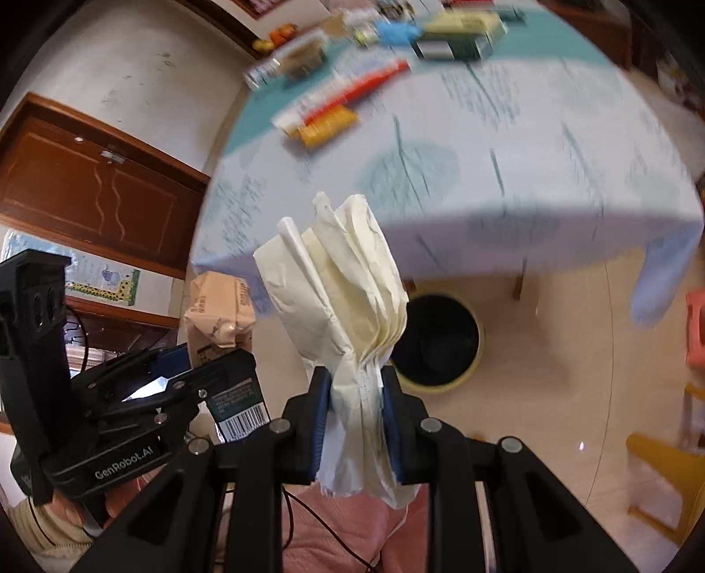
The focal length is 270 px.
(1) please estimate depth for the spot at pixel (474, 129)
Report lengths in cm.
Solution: 18.3 cm
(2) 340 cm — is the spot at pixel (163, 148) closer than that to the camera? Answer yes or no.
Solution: yes
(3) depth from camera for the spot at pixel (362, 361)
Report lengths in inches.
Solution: 4.1 in
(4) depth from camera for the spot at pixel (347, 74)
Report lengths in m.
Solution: 0.281 m
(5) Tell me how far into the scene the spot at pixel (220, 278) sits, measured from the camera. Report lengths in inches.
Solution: 5.8 in
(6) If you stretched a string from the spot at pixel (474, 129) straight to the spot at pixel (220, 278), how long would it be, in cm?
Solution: 23.5 cm
